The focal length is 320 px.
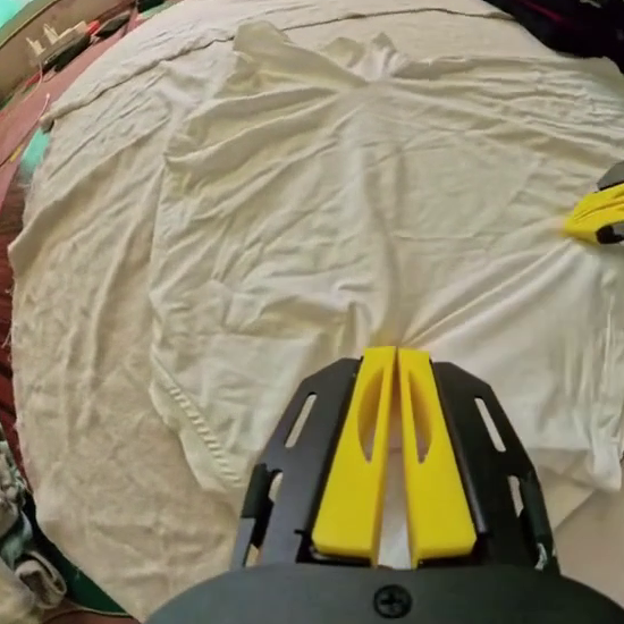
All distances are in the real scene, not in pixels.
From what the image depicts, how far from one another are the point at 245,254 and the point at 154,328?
0.07 meters

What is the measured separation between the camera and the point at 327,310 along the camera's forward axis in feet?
0.57

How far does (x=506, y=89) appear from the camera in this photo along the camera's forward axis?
0.805ft

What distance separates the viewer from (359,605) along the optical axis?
0.126 ft

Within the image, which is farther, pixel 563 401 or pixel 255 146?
pixel 255 146

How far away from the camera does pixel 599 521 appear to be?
4.33 inches

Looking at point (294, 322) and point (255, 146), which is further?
point (255, 146)

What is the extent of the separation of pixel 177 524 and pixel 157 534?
0.056ft

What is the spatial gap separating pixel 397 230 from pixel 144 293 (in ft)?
0.54

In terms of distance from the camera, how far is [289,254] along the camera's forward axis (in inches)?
7.52

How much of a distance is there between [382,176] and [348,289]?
0.294ft

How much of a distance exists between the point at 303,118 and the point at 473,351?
0.707 feet

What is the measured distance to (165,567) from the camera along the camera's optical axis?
14.0 cm

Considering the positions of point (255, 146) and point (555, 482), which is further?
point (255, 146)

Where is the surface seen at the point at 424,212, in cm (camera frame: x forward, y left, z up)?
(19.4, -7.0, 6.6)

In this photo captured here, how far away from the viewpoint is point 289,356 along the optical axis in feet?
0.55

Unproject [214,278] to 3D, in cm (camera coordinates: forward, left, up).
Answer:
(18.9, 5.8, 2.0)

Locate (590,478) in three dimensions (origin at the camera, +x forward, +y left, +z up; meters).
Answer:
(0.121, -0.162, -0.098)

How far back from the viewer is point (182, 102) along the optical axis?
0.28m

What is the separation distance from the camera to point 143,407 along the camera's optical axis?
6.84 inches

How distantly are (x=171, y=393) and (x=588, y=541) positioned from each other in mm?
258
